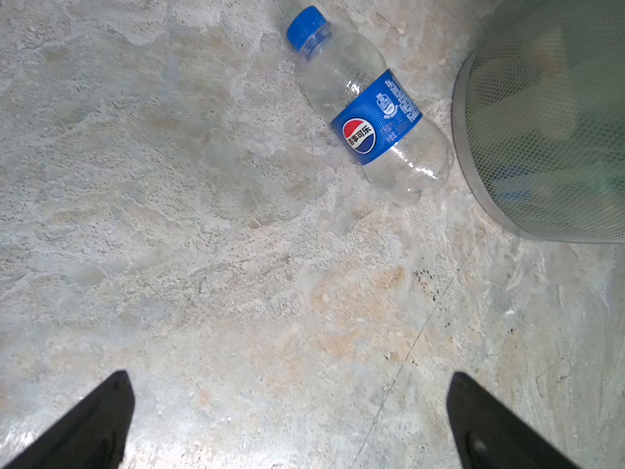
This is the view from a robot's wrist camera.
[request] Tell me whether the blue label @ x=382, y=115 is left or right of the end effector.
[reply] Right.
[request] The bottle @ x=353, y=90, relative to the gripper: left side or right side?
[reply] Right.
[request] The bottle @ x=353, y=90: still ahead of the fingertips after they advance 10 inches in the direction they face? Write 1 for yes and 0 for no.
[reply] 0
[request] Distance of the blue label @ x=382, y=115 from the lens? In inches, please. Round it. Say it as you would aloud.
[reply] Nine inches.
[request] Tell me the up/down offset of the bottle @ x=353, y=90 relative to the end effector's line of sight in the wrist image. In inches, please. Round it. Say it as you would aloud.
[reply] Two inches up.
